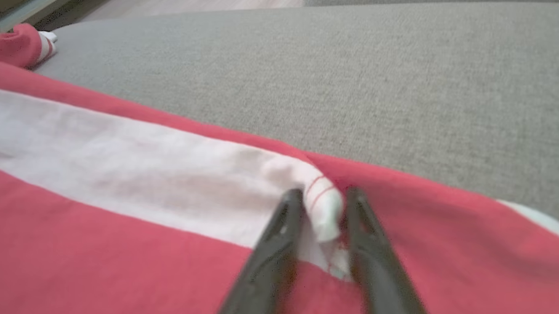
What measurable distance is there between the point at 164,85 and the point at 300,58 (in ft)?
0.32

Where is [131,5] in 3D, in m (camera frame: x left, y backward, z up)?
(0.796, -1.785, 0.820)

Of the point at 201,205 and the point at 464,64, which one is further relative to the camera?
the point at 464,64

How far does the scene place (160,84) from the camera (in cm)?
22.8

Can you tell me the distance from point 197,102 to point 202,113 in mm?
13

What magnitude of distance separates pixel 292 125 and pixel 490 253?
0.10 metres

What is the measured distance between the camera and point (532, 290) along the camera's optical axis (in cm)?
7.4

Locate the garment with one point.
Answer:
[79, 272]

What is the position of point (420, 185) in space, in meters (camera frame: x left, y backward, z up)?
(-0.046, -0.094, -0.009)

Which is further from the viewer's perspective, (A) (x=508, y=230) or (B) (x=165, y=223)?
(B) (x=165, y=223)

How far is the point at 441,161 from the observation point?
114 millimetres

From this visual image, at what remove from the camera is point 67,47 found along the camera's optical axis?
366 mm

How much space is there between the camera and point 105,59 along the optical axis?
11.79 inches

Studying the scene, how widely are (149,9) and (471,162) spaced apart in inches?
73.30

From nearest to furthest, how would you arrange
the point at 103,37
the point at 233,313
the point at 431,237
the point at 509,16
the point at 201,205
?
the point at 233,313 → the point at 431,237 → the point at 201,205 → the point at 509,16 → the point at 103,37

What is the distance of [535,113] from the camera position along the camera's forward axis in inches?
4.55

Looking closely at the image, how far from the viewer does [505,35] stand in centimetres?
16.0

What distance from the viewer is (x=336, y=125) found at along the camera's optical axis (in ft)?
0.47
